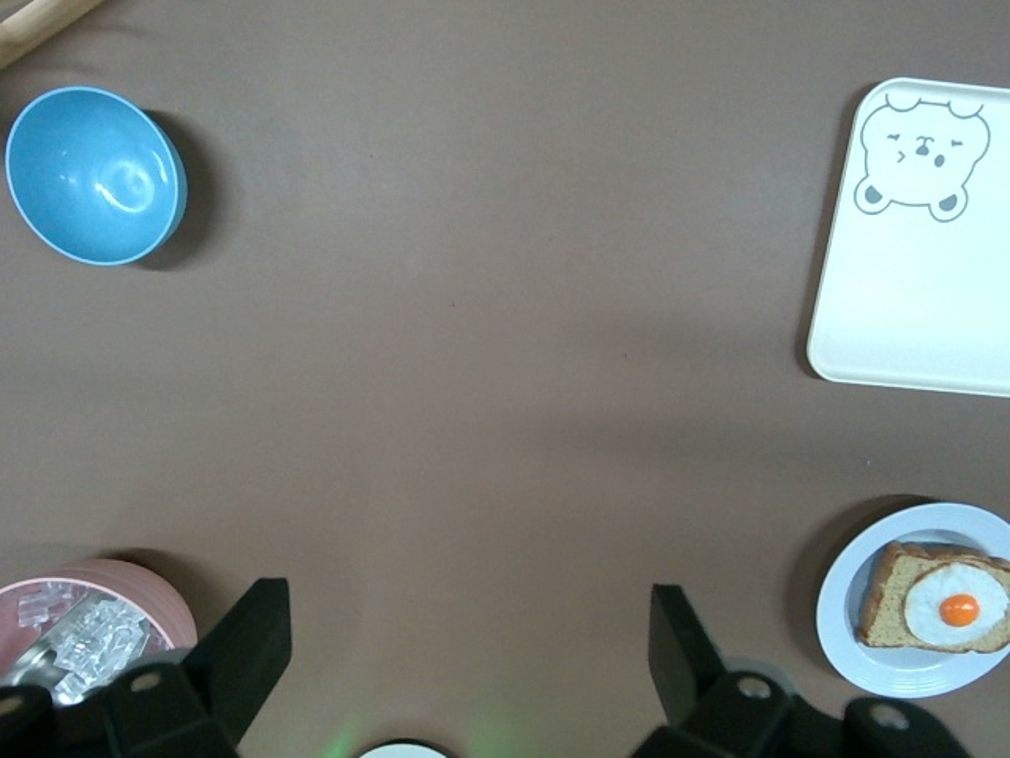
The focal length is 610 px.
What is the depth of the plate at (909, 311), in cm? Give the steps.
Real size ≈ 27.3 cm
Opposite edges: (907, 388), (932, 81)
Size in pixels = √((932 - 907)² + (388 - 81)²) = 308 px
Distance = focal length · real size / size in pixels = 610 · 27.3 / 308 = 54.1 cm
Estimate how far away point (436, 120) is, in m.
0.525
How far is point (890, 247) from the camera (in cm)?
55.6
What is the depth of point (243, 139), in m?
0.525
